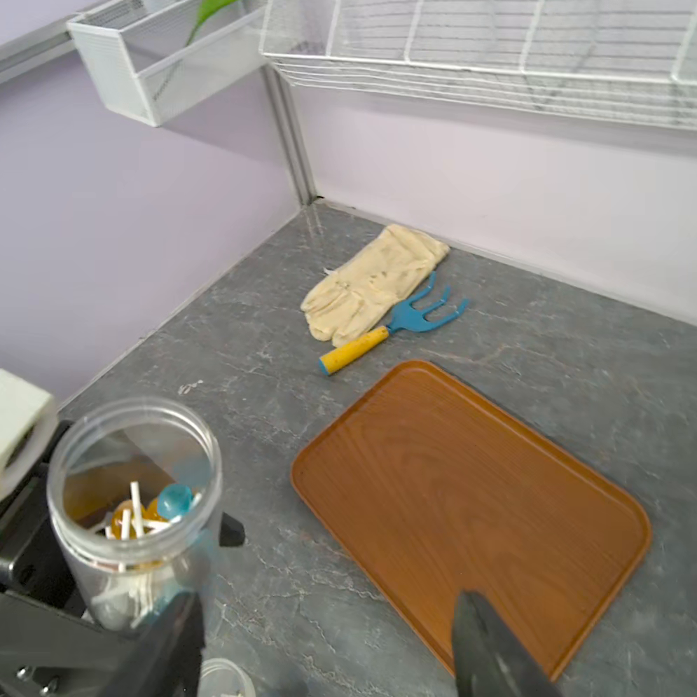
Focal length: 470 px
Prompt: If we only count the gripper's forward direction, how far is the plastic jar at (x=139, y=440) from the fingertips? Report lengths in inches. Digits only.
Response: 3.1

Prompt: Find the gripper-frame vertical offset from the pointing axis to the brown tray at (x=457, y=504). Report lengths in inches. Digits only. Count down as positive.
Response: 9.8

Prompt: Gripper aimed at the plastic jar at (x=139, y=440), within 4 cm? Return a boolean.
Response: false

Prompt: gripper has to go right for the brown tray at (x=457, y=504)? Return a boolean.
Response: true

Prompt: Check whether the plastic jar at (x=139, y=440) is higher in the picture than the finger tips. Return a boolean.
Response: true

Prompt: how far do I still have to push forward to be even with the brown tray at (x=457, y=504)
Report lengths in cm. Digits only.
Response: 30.1

